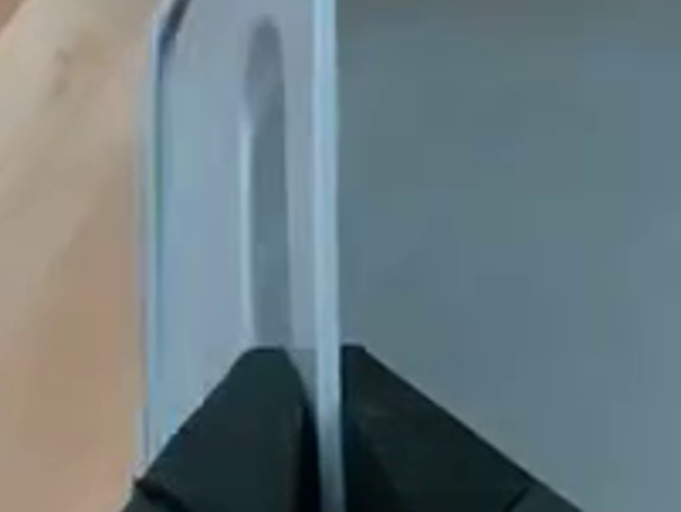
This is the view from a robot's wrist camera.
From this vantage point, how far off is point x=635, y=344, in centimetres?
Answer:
About 20.0 cm from the camera.
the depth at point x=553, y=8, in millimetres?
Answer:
It's 196 mm away.
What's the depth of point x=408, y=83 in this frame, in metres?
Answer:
Looks like 0.189 m.
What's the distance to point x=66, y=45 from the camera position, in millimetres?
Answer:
It's about 273 mm away.
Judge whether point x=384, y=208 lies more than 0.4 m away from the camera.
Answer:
nope
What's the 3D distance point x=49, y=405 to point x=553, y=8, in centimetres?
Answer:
I get 15.0 cm.
